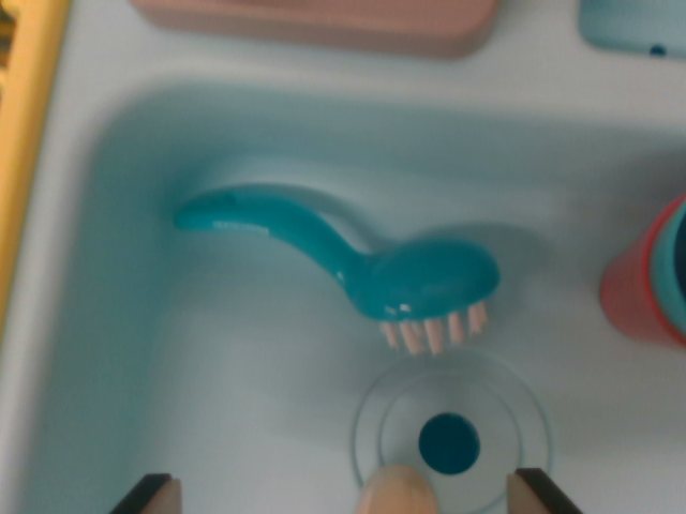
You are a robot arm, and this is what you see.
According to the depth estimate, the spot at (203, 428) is 20.5 centimetres from the camera.
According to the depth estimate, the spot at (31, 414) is 15.2 centimetres from the camera.
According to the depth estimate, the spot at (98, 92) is 15.5 centimetres from the camera.
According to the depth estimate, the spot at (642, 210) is 19.4 centimetres from the camera.
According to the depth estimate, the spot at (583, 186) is 18.8 centimetres from the camera.
